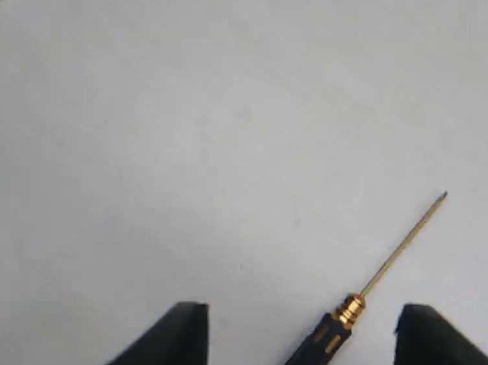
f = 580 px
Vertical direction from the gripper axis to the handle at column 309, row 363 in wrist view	down
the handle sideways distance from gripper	right by 7 millimetres
